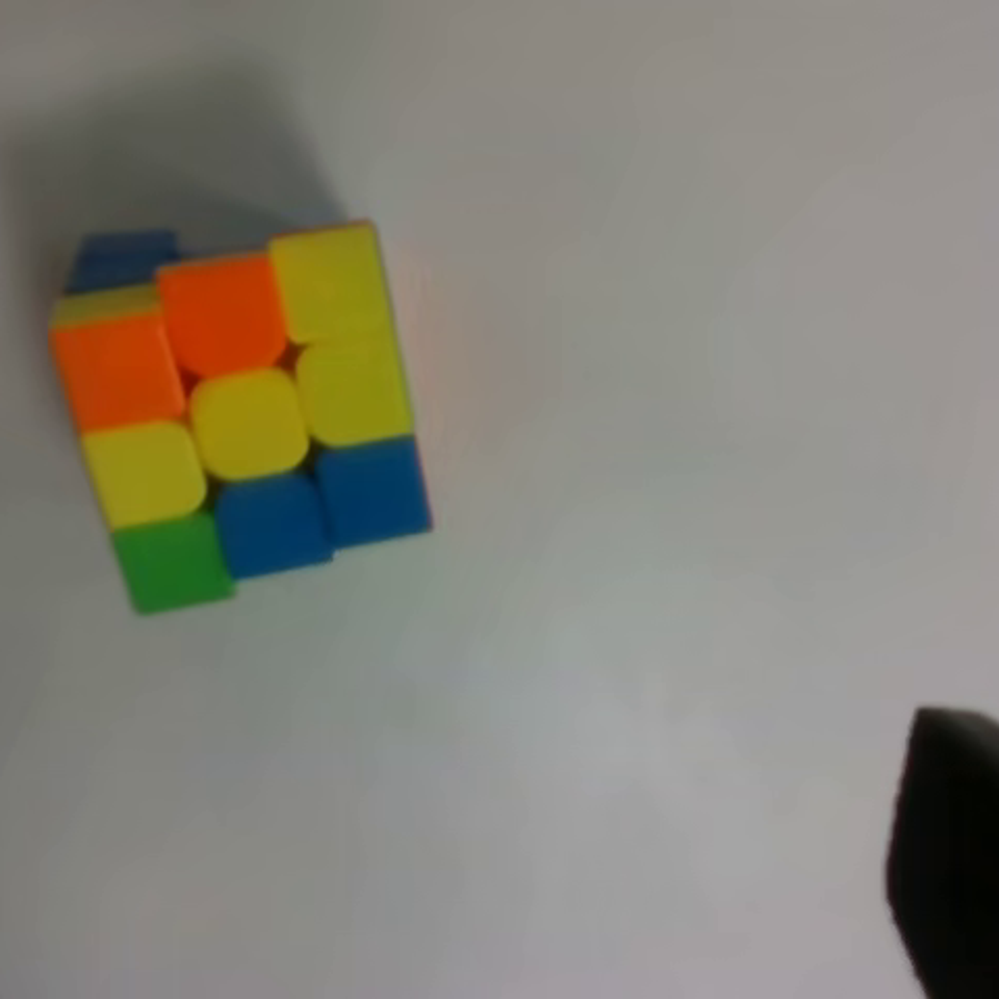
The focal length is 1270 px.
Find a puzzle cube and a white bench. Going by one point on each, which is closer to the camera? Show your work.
Puzzle cube: at (244, 417), depth ≈ 21.4 cm
White bench: at (719, 417), depth ≈ 28.7 cm
Comparison: 21.4 < 28.7
Closer to the camera: puzzle cube
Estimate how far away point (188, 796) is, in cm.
29.2
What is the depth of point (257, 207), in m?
0.257
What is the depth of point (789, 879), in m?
0.326
